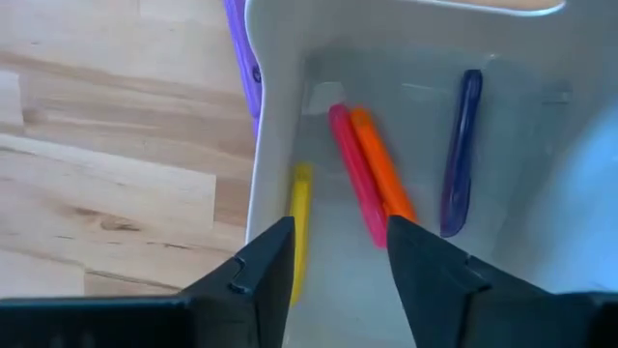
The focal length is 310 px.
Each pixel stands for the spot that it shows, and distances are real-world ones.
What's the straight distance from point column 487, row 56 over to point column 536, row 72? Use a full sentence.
Going straight from point column 487, row 56 to point column 536, row 72 covers 27 mm.
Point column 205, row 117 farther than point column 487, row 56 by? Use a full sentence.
The depth of point column 205, row 117 exceeds that of point column 487, row 56 by 31 mm.
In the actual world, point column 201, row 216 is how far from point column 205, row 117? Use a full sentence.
Measured point to point, point column 201, row 216 and point column 205, row 117 are 66 mm apart.
